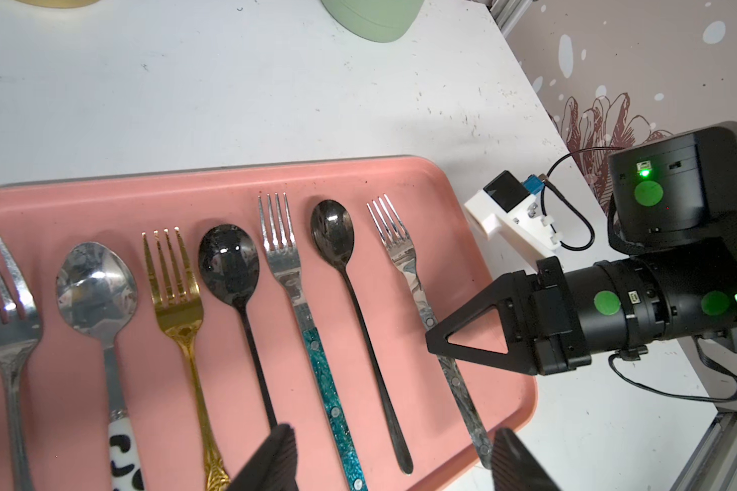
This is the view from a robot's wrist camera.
Seen from the wrist camera, the pink tray seen at (46,218) is offset from the fingertips by 22.7 centimetres to the left.
Distance from the fingertips to the dark spoon seen at (330,224): 20.8 centimetres.
The separation between the fingertips and the fork seen at (5,339) measures 23.6 centimetres.
The TCP, moving up or down in the tool frame to center on the pink tray seen at (46,218), needs to go 0.6 centimetres up.
